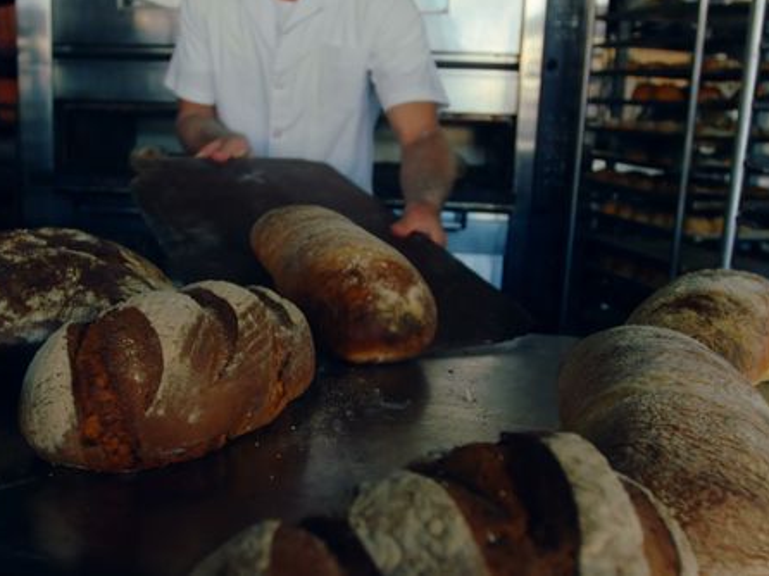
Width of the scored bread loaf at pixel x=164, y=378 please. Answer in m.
I'd estimate 0.143 m.

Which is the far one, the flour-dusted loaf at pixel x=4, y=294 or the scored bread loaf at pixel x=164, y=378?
Probably the flour-dusted loaf.

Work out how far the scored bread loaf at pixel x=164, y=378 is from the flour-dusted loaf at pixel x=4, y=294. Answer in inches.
About 10.5 in, straight-line.

